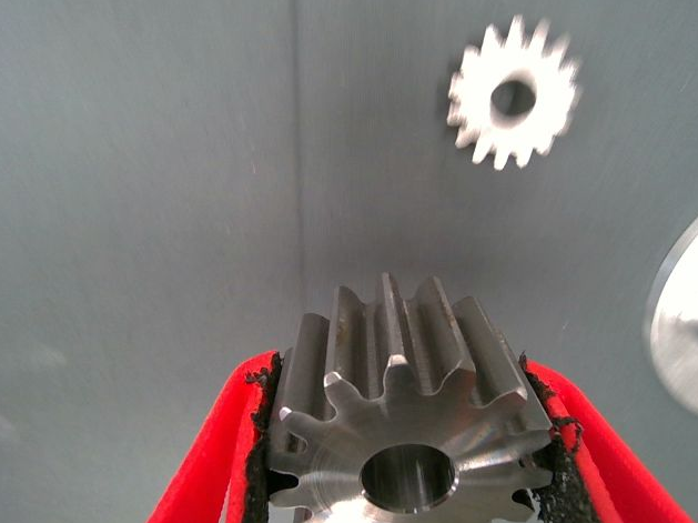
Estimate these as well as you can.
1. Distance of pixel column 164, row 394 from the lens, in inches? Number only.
9.0
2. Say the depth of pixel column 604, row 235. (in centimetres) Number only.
18.5
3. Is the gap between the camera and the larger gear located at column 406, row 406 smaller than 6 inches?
Yep.
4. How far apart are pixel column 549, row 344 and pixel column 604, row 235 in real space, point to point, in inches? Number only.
2.3
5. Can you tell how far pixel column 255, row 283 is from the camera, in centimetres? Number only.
20.1
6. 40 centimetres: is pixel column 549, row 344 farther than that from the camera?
Nope.
